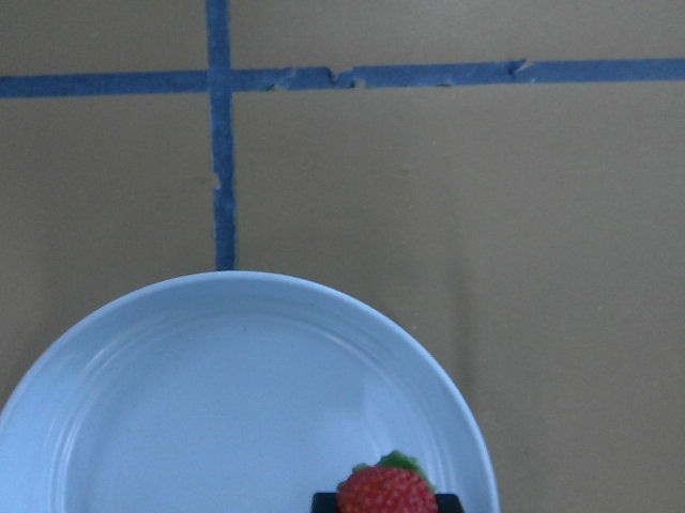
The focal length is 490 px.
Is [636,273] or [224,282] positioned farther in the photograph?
[636,273]

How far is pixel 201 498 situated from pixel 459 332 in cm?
13.3

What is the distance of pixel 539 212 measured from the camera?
220 mm

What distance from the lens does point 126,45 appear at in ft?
0.715

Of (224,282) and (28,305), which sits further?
(28,305)

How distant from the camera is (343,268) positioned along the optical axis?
0.219 metres

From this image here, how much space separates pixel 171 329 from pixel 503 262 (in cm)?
14.6

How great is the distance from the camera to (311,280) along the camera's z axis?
0.219 meters

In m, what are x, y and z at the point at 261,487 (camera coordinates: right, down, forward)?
(-0.036, 0.101, 0.214)

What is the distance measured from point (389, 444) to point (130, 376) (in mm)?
114

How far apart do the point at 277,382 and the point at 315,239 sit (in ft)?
0.210

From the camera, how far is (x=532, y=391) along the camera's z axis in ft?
0.722

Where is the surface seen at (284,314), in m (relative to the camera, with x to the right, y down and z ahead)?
(-0.025, 0.025, 0.208)

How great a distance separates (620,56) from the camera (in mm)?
220

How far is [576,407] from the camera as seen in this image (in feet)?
0.723

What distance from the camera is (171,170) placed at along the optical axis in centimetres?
21.8

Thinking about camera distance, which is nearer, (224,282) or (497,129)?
(224,282)

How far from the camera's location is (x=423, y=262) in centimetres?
21.9

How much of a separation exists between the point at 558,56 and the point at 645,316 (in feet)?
0.403

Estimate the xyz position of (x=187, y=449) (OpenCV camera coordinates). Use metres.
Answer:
(-0.068, 0.084, 0.214)
